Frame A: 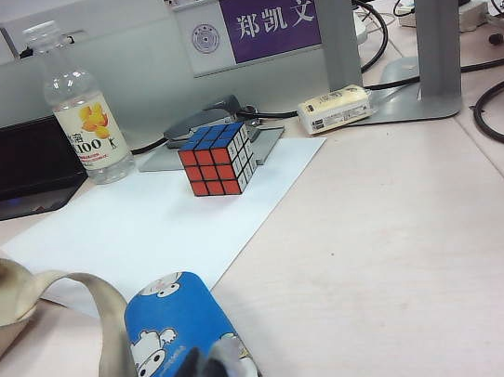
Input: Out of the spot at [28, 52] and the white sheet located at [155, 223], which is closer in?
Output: The white sheet located at [155, 223].
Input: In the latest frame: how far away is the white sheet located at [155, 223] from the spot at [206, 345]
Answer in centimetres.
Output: About 21.8 cm.
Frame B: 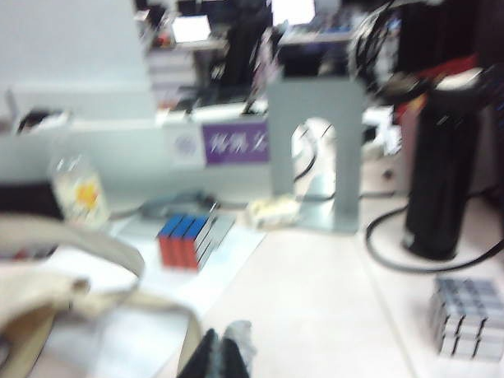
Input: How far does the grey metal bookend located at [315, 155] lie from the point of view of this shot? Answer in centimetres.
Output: About 86.9 cm.
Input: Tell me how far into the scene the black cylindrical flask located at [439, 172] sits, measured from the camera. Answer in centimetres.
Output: About 46.7 cm.
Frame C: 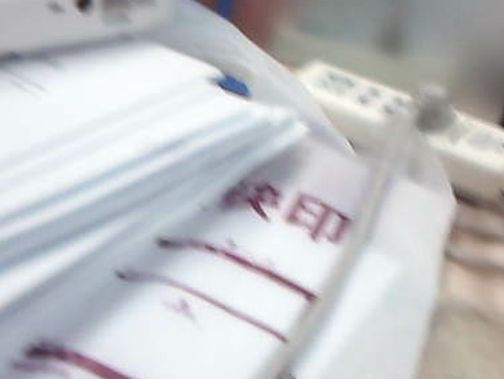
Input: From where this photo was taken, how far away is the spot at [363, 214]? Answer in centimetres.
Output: About 35.2 cm.
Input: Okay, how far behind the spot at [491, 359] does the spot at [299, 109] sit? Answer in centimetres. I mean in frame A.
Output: About 30.0 cm.
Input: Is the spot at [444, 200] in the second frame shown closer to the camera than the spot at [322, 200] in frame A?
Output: No.
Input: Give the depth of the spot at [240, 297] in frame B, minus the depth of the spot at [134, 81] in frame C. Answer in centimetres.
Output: 13.0 cm.
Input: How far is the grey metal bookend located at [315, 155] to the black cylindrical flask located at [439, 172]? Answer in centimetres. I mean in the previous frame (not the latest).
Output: About 41.5 cm.
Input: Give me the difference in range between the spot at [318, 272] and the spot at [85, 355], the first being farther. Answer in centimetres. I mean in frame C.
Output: About 6.3 cm.
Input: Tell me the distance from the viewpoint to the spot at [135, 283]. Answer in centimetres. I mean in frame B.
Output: About 50.5 cm.
